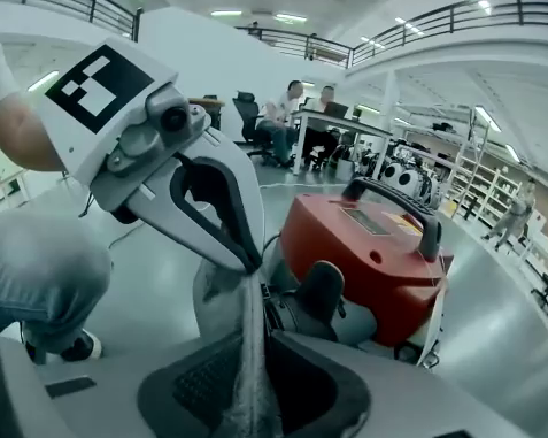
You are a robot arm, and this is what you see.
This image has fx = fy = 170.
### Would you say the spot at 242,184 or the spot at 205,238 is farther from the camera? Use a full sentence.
Of the spot at 242,184 and the spot at 205,238, the one with the larger depth is the spot at 242,184.

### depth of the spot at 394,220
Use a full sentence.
In camera coordinates, the spot at 394,220 has a depth of 22.0 centimetres.

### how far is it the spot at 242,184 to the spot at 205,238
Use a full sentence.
Taking depth into account, the spot at 242,184 and the spot at 205,238 are 5.0 centimetres apart.

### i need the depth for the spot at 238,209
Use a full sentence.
As far as I can tell, the spot at 238,209 is 12.8 centimetres from the camera.

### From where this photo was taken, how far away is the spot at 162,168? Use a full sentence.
Along the camera's viewing axis, the spot at 162,168 is 10.9 centimetres out.

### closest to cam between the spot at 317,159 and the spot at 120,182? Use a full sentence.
The spot at 317,159 and the spot at 120,182 differ in depth, and the closer of them is the spot at 120,182.

